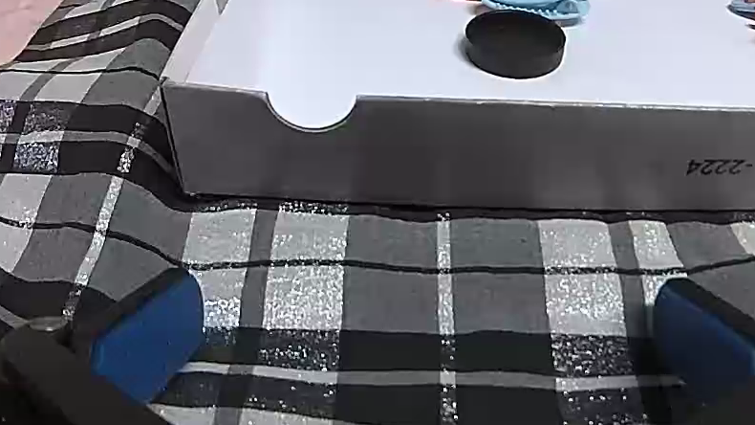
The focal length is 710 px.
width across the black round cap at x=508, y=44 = 0.032 m.
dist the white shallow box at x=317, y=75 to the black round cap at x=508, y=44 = 0.062 m.
